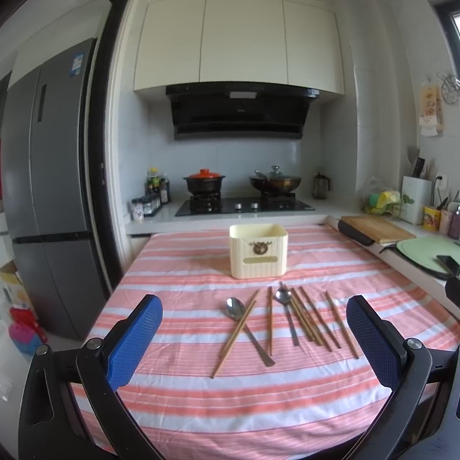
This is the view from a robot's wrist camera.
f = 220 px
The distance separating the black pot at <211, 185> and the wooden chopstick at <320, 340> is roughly 1.020 m.
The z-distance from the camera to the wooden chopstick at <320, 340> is 0.377 m.
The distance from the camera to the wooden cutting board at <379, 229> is 0.790 m.
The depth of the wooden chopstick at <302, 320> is 0.438 m.
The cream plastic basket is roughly 0.156 m across.
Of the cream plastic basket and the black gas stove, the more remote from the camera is the black gas stove.
